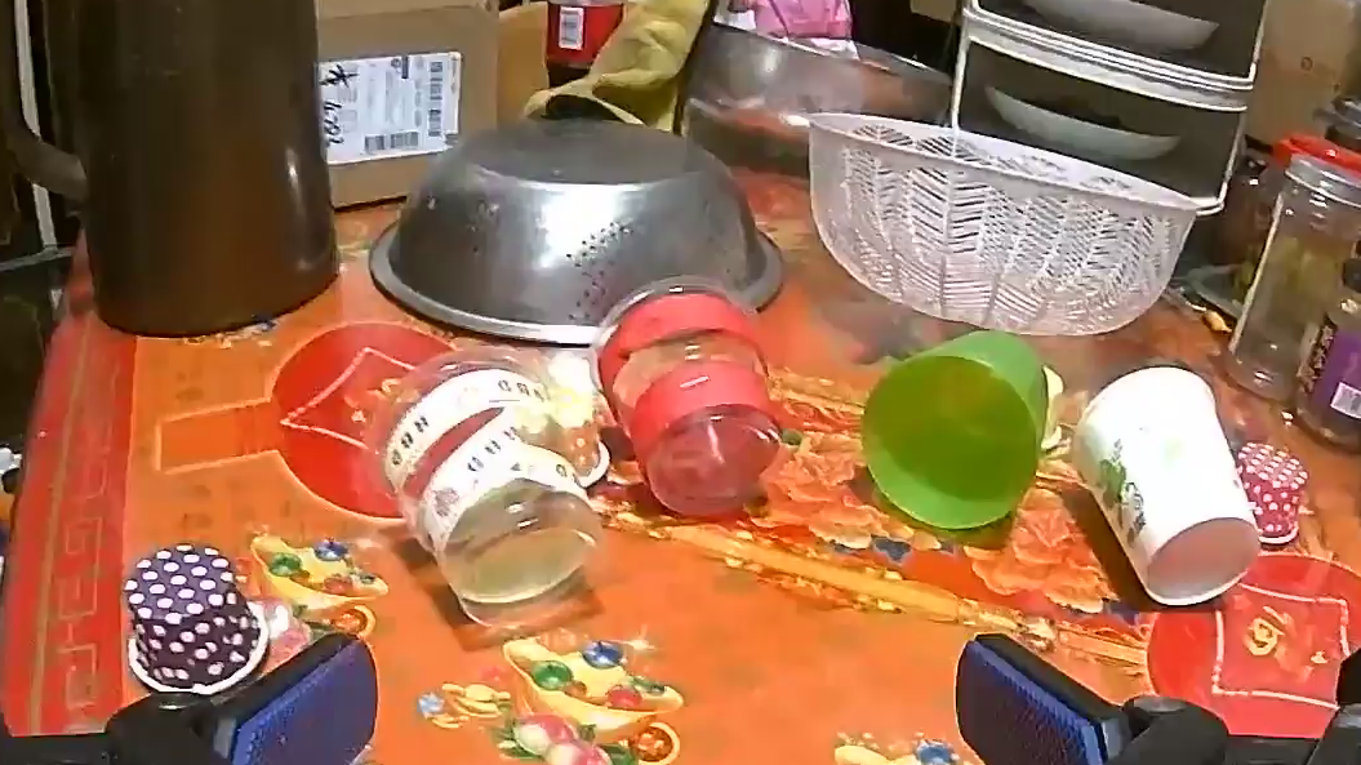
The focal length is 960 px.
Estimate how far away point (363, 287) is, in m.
0.544
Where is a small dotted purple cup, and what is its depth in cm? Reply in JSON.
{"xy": [192, 619], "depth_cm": 26.9}
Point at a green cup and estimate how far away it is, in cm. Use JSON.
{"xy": [956, 432], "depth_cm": 36.8}
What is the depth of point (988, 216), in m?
0.443
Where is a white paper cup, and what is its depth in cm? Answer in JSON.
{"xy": [1170, 481], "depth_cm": 33.3}
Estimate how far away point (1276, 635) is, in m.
0.338
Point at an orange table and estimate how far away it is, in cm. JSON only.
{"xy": [688, 646], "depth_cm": 32.3}
